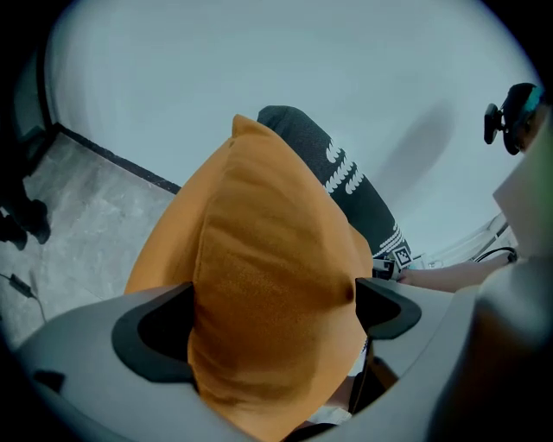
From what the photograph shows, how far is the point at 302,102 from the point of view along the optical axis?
26.8 centimetres

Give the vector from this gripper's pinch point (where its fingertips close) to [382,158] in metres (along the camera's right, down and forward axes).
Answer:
(0.354, -0.268, 0.244)

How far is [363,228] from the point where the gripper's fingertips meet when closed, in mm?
565

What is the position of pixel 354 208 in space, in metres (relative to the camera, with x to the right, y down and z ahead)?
(0.292, -0.045, 0.450)

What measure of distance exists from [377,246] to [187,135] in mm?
1032

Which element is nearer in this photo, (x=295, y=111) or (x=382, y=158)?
(x=295, y=111)

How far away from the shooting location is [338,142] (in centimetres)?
34.4

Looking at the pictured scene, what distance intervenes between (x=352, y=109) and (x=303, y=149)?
0.617ft

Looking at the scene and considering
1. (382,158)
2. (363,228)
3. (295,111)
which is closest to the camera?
(295,111)

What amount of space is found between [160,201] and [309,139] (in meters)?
0.729

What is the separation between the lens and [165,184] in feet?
1.695

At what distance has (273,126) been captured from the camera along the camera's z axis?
0.275 meters

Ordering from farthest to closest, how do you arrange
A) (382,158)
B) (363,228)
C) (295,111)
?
(363,228) > (382,158) > (295,111)

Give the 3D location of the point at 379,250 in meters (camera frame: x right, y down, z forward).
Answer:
(0.638, 0.190, 0.681)

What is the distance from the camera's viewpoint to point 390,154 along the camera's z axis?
335mm

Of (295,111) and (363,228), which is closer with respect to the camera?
(295,111)

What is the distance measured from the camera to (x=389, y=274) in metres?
0.313

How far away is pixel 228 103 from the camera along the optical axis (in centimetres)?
27.5

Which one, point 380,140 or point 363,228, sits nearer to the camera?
point 380,140

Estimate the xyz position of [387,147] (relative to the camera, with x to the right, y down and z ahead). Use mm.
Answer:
(362, -242, 319)

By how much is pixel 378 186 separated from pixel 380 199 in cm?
6.4

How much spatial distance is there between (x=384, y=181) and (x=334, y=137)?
28.4 cm

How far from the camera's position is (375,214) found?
1.599 ft

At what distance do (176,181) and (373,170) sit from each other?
811 mm

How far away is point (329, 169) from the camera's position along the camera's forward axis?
35.1cm
